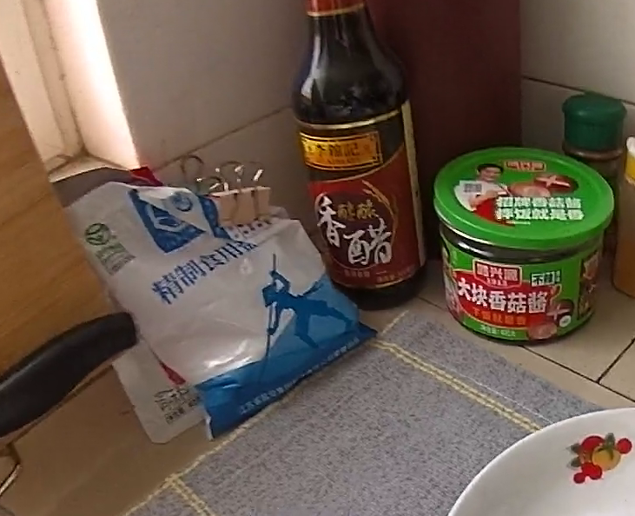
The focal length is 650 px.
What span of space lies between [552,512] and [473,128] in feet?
0.824

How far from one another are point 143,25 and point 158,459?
0.822ft

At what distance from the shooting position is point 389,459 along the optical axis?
305 mm

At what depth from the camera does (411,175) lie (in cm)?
37.4

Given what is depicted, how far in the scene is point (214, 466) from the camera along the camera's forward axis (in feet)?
1.066

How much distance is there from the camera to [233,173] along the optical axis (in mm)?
385

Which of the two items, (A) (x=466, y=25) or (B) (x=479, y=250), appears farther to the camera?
(A) (x=466, y=25)

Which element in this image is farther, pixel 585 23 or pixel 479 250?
pixel 585 23

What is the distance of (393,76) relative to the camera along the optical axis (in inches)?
13.74

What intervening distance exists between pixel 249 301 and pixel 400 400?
0.319 feet

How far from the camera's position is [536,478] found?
0.252 metres

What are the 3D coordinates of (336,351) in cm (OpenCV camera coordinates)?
(1.1, 5.2, 36.3)

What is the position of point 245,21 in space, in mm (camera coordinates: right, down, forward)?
(-52, -156, 406)

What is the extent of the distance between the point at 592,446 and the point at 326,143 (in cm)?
20.9

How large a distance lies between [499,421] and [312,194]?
171mm

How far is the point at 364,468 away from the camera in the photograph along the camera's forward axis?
303 millimetres

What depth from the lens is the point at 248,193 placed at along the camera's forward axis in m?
0.373

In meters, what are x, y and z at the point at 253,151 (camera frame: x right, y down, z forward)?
(-0.046, -0.074, 0.444)

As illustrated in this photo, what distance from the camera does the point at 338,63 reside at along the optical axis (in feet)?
1.122

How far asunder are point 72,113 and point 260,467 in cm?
30.0
